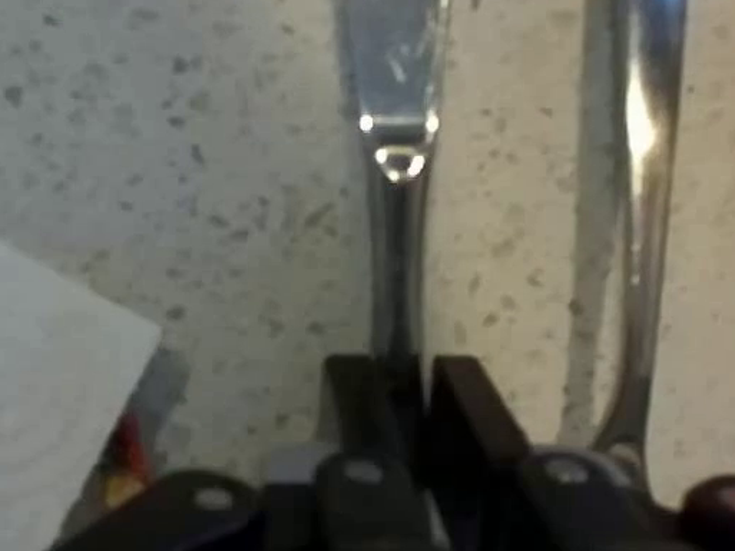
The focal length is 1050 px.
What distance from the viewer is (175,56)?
0.16 m

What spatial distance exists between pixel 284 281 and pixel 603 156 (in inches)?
2.49

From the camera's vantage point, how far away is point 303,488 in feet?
0.43

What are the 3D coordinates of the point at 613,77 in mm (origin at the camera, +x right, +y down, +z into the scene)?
(42, -35, 196)

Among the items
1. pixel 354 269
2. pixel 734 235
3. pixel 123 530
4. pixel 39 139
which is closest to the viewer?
pixel 123 530

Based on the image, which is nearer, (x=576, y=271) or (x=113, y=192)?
(x=113, y=192)

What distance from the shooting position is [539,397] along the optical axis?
0.622ft

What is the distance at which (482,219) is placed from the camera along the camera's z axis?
0.609 feet

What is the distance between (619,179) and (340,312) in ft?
0.19

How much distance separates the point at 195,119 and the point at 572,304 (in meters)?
0.07

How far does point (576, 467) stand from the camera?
134 millimetres

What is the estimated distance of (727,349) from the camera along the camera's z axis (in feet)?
0.67

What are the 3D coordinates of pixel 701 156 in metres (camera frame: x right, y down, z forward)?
(0.060, -0.021, 0.204)

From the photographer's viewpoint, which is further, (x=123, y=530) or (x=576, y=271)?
(x=576, y=271)

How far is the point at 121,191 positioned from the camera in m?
0.16

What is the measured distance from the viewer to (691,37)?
203 mm

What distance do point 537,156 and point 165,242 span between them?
0.223 ft

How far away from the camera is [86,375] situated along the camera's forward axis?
0.511ft

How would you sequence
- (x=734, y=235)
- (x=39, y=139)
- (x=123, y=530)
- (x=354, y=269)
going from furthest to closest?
(x=734, y=235) > (x=354, y=269) > (x=39, y=139) > (x=123, y=530)

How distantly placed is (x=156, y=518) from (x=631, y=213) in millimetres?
114

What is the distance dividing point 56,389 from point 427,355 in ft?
0.21

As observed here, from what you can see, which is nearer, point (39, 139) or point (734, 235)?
point (39, 139)

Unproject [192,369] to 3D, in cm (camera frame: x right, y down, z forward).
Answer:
(-2.8, 1.5, 16.5)
